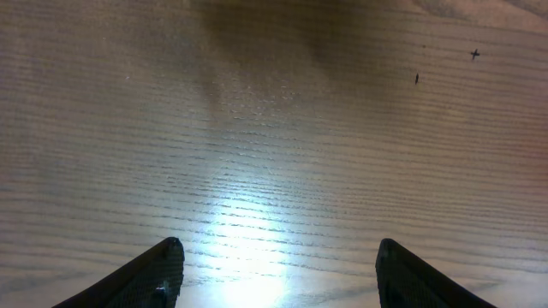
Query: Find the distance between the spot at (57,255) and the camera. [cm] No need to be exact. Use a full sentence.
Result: Measured from the camera, the spot at (57,255) is 17 centimetres away.
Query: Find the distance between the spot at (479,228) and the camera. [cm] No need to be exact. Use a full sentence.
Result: Measured from the camera, the spot at (479,228) is 20 centimetres away.
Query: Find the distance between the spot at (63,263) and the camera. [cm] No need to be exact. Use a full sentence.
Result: Measured from the camera, the spot at (63,263) is 18 centimetres away.
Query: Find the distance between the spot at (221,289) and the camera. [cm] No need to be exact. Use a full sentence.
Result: Measured from the camera, the spot at (221,289) is 19 centimetres away.
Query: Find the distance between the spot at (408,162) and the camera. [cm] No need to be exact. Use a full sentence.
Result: Measured from the camera, the spot at (408,162) is 18 centimetres away.
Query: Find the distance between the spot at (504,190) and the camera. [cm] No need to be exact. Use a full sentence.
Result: Measured from the camera, the spot at (504,190) is 19 centimetres away.
